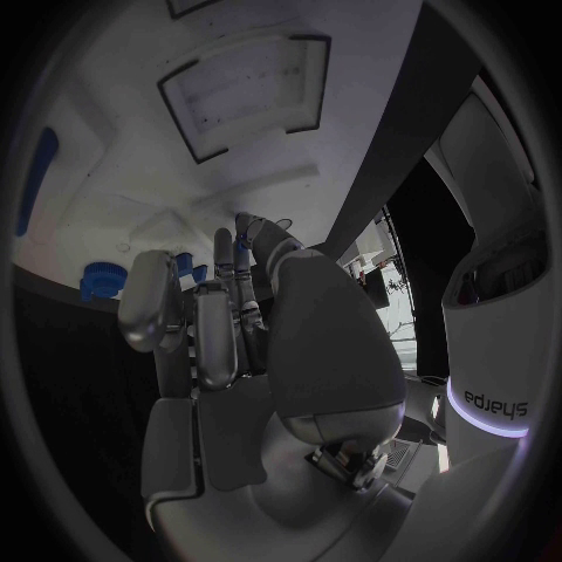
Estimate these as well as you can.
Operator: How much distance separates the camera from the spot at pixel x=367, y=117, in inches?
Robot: approximately 3.1 inches
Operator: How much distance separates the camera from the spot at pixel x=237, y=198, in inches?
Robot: approximately 4.6 inches
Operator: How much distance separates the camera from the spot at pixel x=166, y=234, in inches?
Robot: approximately 4.9 inches
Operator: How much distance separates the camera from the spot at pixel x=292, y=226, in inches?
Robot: approximately 7.4 inches
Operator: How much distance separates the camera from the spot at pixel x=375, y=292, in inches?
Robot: approximately 57.5 inches
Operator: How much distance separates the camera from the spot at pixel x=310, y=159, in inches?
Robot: approximately 4.3 inches
